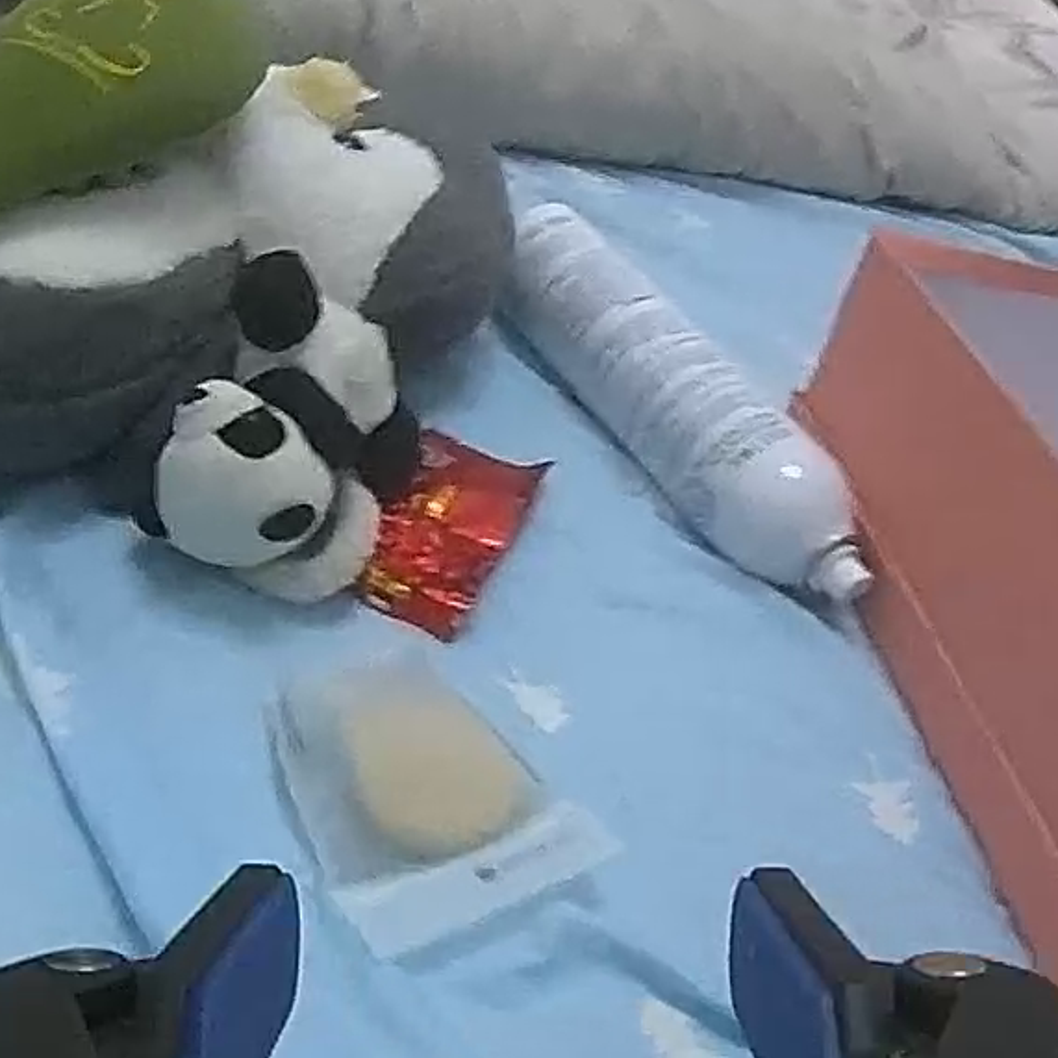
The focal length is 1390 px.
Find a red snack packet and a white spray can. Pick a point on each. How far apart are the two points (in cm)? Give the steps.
Red snack packet: at (453, 521), depth ≈ 50.3 cm
White spray can: at (669, 395), depth ≈ 54.9 cm
Gap across the image ≈ 9.9 cm
Depth gap = 54.9 − 50.3 = 4.6 cm
Distance = √(gap across the image² + depth gap²) = √(9.9² + 4.6²) = 10.9 cm
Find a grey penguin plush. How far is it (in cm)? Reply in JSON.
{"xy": [52, 345], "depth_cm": 41.4}
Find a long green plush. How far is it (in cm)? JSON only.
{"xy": [125, 60], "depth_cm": 42.3}
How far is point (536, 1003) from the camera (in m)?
0.359
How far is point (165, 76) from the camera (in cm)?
42.9
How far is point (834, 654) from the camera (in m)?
0.514
